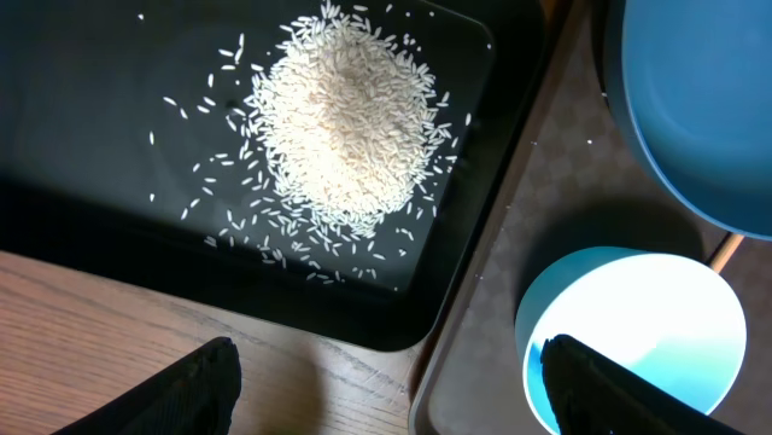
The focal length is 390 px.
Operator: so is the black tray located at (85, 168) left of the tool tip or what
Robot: yes
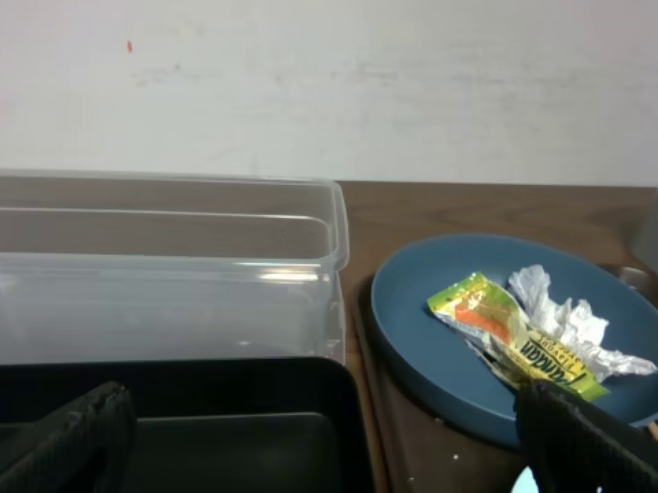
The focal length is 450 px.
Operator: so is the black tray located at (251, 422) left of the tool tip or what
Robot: yes
